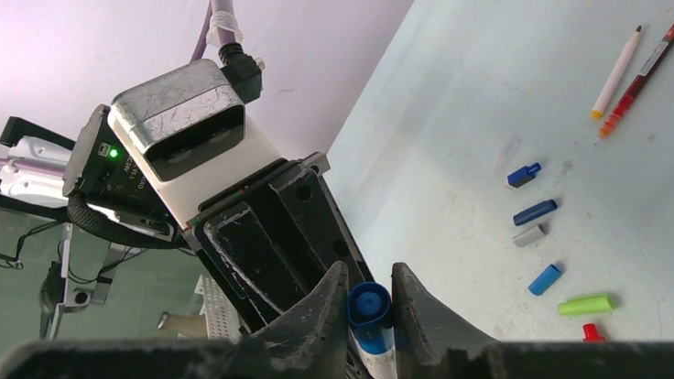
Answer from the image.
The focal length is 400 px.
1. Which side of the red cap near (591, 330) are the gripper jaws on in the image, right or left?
Left.
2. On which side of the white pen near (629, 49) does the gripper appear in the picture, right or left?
Left.
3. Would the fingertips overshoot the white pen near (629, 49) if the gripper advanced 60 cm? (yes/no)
Yes.
